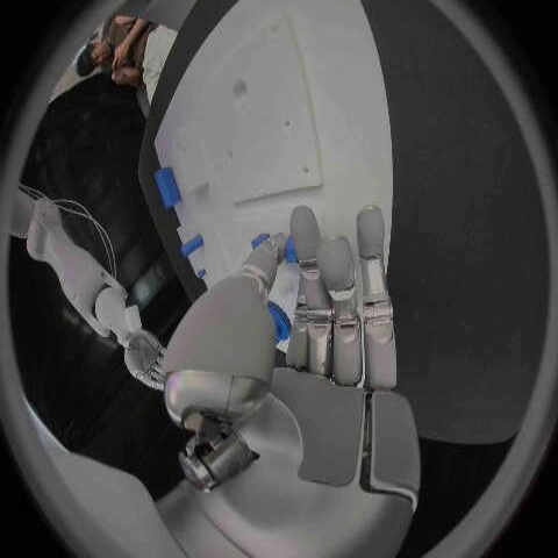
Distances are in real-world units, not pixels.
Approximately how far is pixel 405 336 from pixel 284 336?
15.9 cm

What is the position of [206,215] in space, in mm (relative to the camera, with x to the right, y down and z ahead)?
(-116, -80, 222)

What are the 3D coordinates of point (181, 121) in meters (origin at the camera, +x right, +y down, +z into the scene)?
(-0.137, -0.175, 0.150)

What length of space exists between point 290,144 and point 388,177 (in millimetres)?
73

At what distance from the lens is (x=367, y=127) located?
74mm

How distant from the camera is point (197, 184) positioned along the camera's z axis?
0.18 meters

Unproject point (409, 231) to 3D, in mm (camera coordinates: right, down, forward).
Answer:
(95, -29, 92)

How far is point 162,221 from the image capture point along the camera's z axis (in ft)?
1.37

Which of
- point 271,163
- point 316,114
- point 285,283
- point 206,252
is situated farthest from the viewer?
point 206,252

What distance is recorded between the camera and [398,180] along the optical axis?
0.08 metres

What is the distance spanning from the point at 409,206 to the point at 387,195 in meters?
0.02

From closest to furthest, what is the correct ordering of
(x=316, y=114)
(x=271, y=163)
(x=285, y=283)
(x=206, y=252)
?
(x=316, y=114), (x=271, y=163), (x=285, y=283), (x=206, y=252)

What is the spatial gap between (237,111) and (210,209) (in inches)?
4.92

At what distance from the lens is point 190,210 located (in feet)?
0.83

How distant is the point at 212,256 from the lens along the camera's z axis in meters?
0.26

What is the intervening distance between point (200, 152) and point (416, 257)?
9.65 inches

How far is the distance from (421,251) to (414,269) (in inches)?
0.55

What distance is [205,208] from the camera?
21.6cm

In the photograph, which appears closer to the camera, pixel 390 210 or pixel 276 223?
pixel 390 210

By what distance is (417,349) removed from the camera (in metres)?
0.13

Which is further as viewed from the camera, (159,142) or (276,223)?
(159,142)

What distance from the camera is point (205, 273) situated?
30.3cm

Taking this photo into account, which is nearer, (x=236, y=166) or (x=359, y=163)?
(x=359, y=163)
